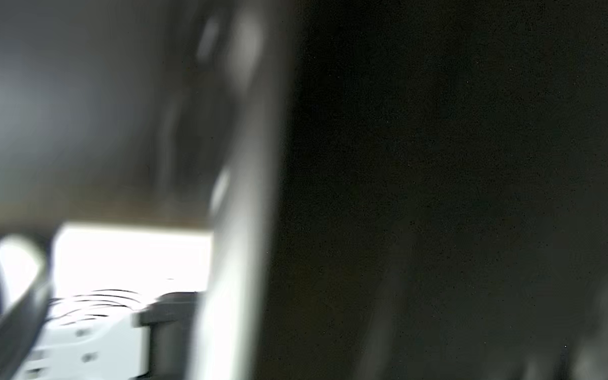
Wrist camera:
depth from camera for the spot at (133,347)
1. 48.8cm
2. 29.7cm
2. 29.7cm
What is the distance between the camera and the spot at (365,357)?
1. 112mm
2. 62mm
2. 62mm
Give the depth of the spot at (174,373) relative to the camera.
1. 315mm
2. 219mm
1. 315mm
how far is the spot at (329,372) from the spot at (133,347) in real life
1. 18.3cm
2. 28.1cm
2. 28.1cm
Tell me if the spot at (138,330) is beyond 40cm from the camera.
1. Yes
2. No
2. No
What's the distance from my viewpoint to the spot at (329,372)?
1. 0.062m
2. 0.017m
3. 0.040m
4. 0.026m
1. 0.062m
